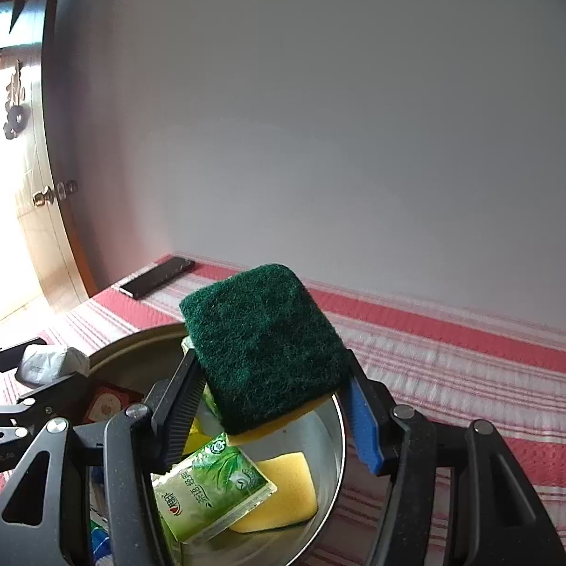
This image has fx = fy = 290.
(1) Ignore everything else; how wide is the green-topped yellow sponge at (271, 356)?
Solution: 0.055 m.
